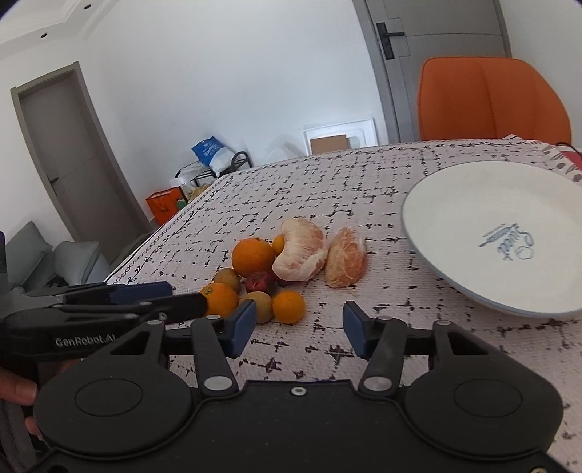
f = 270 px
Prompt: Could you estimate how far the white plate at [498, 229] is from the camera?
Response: About 7.8 inches.

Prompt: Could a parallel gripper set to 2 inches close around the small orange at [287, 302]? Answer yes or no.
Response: Yes

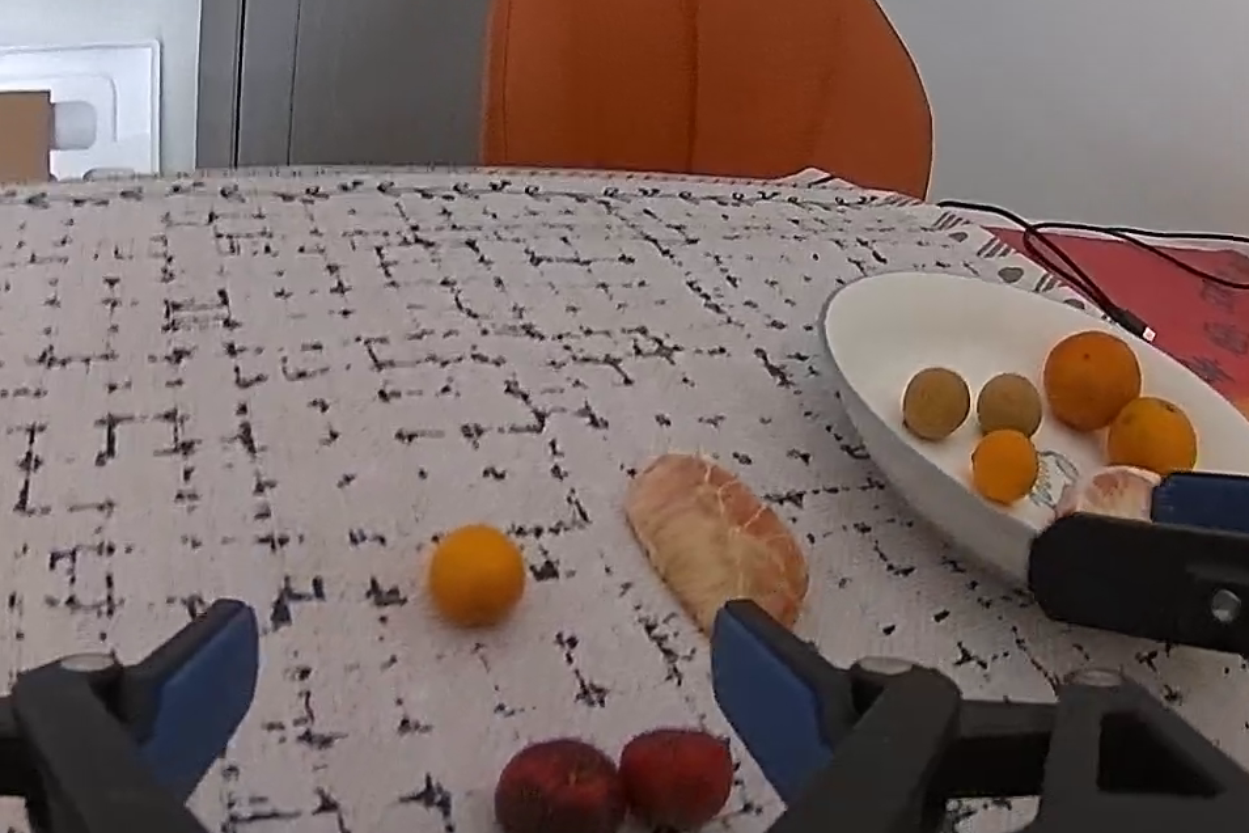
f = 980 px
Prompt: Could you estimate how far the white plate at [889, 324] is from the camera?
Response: About 13.9 inches.

